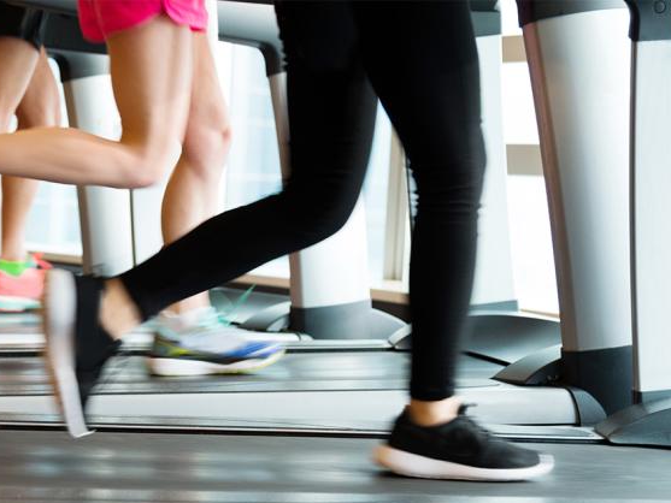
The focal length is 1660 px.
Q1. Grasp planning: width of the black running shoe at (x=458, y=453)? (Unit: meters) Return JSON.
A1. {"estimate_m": 0.11}

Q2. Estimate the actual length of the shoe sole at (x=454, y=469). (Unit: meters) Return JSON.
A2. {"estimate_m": 0.25}

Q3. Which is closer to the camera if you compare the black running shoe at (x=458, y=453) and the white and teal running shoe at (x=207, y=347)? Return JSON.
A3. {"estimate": "black running shoe"}

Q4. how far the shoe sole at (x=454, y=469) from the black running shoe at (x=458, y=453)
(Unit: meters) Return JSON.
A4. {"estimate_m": 0.03}

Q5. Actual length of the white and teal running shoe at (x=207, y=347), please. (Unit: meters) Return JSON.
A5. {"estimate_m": 0.26}

